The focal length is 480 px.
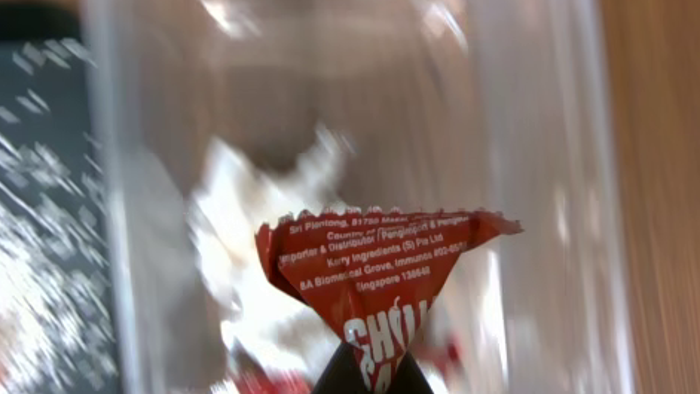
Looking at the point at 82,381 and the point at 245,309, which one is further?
the point at 82,381

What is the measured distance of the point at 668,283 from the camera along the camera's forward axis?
289 millimetres

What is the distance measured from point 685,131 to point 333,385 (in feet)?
1.025

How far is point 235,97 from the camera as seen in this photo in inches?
10.57

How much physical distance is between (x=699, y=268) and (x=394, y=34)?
238mm

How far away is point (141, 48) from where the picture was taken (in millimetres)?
264

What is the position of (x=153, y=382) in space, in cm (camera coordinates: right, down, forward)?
(-10.6, 10.1, 26.9)

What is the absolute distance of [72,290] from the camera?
261 millimetres

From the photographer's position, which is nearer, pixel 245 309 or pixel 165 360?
pixel 245 309

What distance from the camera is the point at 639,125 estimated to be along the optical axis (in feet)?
0.942

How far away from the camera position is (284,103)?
27.0 cm

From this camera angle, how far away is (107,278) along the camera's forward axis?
0.864ft

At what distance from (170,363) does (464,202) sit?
186mm

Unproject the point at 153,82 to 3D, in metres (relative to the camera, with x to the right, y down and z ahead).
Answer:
(-0.106, -0.062, 0.265)

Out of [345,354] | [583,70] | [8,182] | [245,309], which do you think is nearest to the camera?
[345,354]

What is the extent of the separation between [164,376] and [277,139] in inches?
5.65

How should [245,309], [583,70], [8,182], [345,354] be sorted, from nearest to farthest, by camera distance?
[345,354] → [245,309] → [8,182] → [583,70]

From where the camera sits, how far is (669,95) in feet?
0.946

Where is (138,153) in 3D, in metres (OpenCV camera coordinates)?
(-0.113, -0.023, 0.264)

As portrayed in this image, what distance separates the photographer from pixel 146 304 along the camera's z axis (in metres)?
0.267

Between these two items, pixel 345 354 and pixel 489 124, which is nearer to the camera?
pixel 345 354

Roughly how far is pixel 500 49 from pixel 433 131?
0.064 m

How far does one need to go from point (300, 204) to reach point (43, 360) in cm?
16.3
